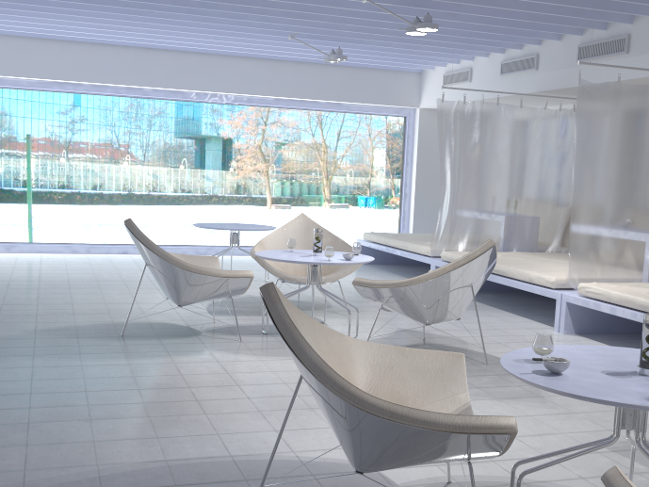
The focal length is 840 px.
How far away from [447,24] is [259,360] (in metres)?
4.13

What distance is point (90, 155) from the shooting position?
37.9 ft

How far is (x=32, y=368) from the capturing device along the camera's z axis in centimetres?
444

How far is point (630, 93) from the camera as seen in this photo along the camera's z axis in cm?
618

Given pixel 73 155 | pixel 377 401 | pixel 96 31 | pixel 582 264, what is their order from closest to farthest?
pixel 377 401
pixel 582 264
pixel 96 31
pixel 73 155

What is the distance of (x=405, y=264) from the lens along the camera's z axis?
1050 cm

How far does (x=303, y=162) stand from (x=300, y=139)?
13.3 inches

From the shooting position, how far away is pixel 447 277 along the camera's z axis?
490 cm

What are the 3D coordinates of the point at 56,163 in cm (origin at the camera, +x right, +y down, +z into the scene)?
(-363, -108, 1142)

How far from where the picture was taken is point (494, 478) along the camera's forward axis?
10.2 feet

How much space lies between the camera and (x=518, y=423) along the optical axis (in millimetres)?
3813

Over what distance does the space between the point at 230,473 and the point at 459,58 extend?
745 cm

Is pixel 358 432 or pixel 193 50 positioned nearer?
pixel 358 432

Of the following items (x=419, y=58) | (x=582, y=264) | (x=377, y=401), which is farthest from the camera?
(x=419, y=58)

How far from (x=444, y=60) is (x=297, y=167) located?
3280 millimetres

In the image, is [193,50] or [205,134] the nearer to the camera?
[193,50]

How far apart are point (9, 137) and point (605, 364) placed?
33.1 feet

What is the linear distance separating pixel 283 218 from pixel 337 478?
9.55 metres

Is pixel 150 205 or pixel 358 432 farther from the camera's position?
pixel 150 205

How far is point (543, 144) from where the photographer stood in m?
8.48

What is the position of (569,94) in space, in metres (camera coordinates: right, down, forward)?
(2.48, -1.51, 8.49)

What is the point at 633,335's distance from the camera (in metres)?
6.19

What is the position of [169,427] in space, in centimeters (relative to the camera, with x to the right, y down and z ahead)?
(-66, 78, 355)
